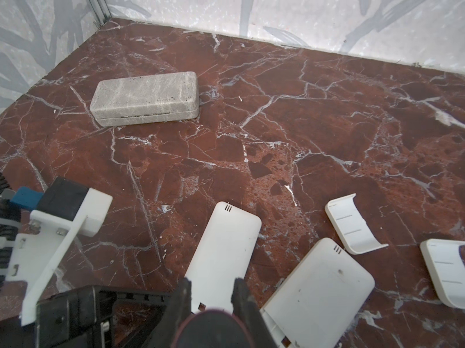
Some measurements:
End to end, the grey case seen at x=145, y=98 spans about 6.4 inches.
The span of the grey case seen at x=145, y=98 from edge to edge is 2.8 inches.
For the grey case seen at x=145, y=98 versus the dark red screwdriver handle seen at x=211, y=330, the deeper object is the grey case.
